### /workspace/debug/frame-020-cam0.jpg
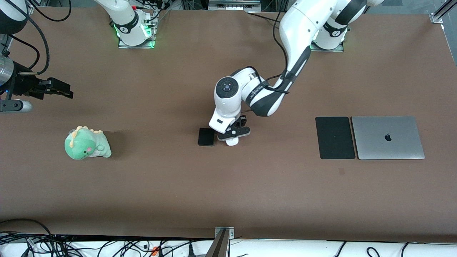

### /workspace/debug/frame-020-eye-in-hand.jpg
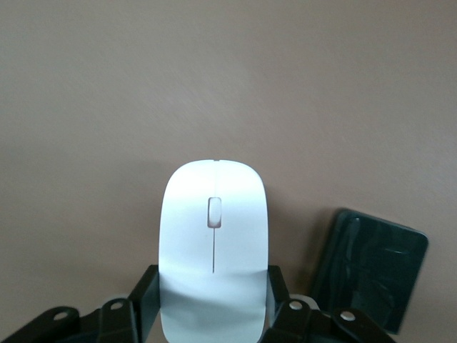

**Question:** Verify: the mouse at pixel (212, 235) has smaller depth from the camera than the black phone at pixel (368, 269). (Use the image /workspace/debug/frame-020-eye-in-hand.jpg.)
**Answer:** yep

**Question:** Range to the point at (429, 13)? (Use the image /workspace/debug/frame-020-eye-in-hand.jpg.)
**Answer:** approximately 21.6 centimetres

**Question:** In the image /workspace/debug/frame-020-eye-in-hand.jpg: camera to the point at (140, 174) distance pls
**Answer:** approximately 22.5 centimetres

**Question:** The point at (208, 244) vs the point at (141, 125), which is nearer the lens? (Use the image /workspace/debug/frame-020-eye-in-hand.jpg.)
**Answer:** the point at (208, 244)

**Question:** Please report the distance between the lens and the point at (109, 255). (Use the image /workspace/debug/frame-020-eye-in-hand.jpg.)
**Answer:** approximately 23.0 centimetres

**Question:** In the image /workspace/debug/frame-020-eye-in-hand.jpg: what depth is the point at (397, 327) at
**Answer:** approximately 21.3 centimetres

